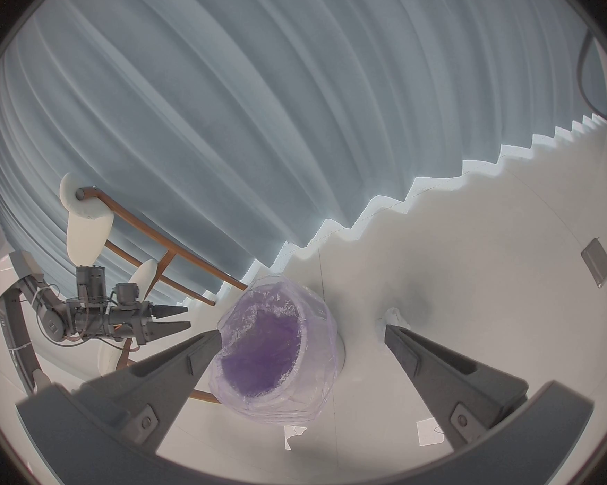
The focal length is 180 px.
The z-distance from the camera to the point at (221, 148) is 415 millimeters.
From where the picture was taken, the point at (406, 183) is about 531 millimeters away.
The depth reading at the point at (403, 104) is 395 millimeters.
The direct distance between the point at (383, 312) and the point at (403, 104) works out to 589 millimeters.
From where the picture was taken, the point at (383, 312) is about 429 millimeters away.
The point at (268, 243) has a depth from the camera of 740 millimeters.
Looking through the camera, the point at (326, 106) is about 415 millimeters away.
